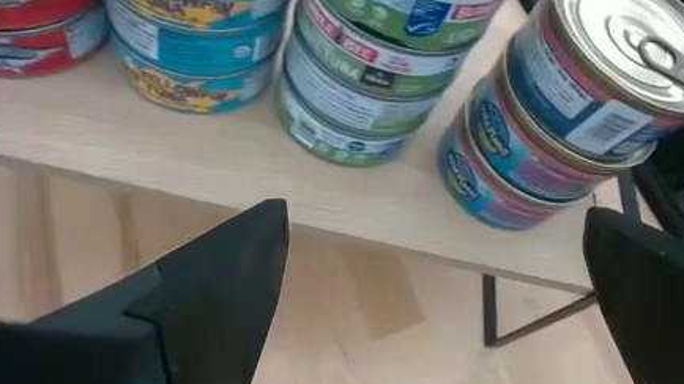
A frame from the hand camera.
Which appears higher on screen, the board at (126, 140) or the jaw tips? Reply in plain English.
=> The board at (126, 140) is higher in the photo.
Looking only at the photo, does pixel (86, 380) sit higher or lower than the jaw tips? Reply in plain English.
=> Pixel (86, 380) is lower in the photo.
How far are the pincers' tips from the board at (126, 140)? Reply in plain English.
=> The distance separating the board at (126, 140) from the fingertips is 7.6 inches.
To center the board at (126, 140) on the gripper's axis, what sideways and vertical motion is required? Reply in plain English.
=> To line the gripper up with the board at (126, 140) in its own frame, it should move 5.5 inches left and 1.2 inches down.
